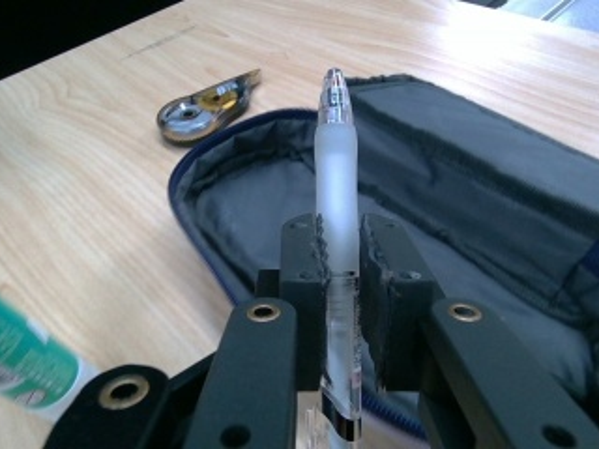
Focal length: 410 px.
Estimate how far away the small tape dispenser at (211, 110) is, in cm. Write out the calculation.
True size ~ 7.2 cm
Opposite edges: (161, 129), (249, 97)
Size in pixels = sqrt((249 - 161)**2 + (129 - 97)**2) = 94 px
Distance from the camera = focal length * true size / size in pixels = 410 * 7.2 / 94 = 31.4 cm
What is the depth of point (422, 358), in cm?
7.5
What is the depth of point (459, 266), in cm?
19.9
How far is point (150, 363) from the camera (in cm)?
19.3
